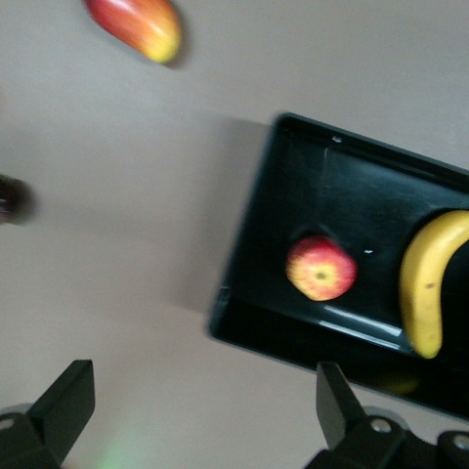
With the gripper camera fixed, should the small red apple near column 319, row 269 be shifted right or left to centre it horizontally?
Left
Is the banana to the left of the tool center point of the end effector? (yes/no)
No
Considering only down and up in the image, which one backs the gripper off from the banana?
Down
Would the fingertips move past the small red apple with the gripper advancing 44 cm? (yes/no)
Yes
